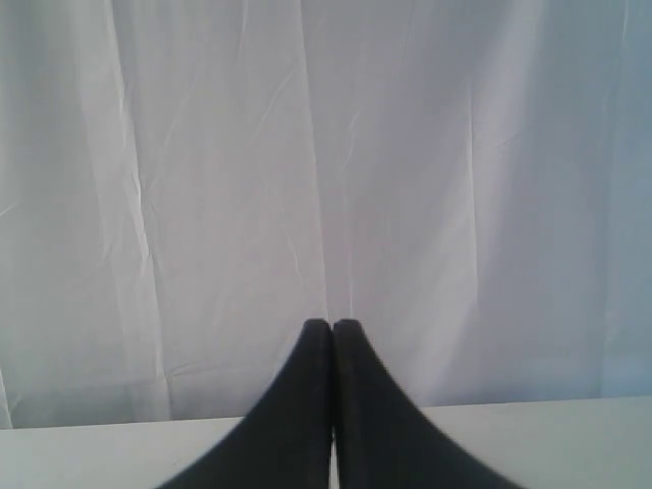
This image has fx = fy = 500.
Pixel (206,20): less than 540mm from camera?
no
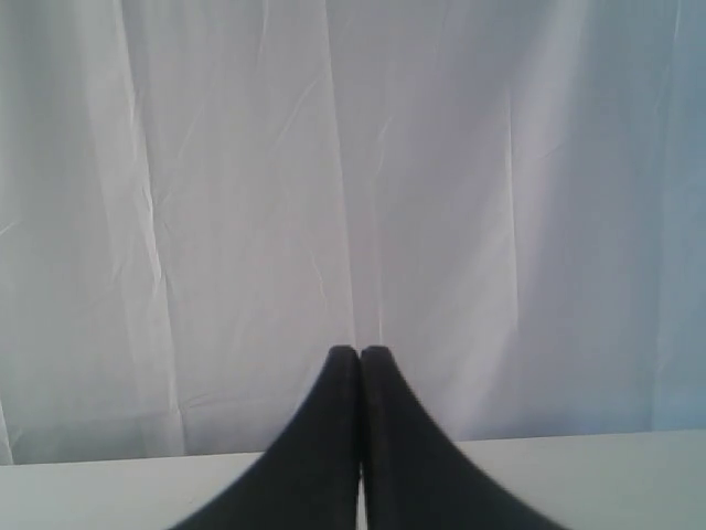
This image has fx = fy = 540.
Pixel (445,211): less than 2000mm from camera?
yes
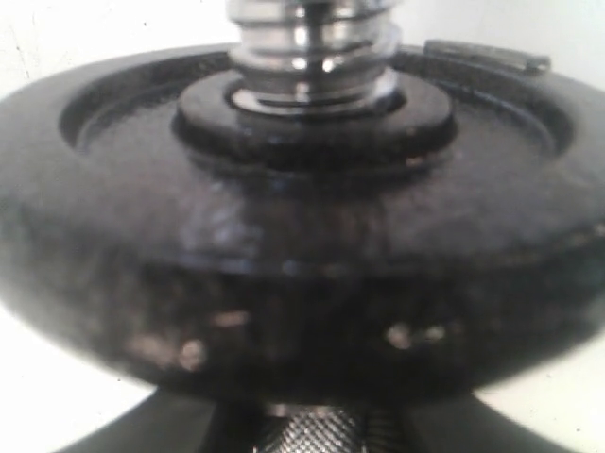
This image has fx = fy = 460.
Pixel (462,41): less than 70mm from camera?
no
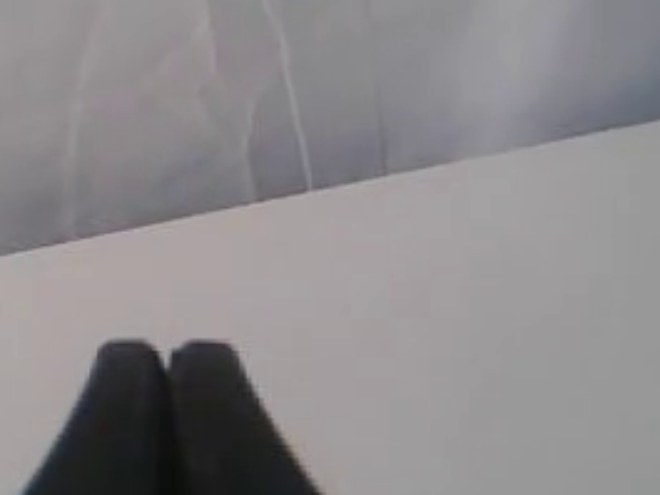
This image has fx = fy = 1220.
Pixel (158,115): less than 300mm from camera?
no
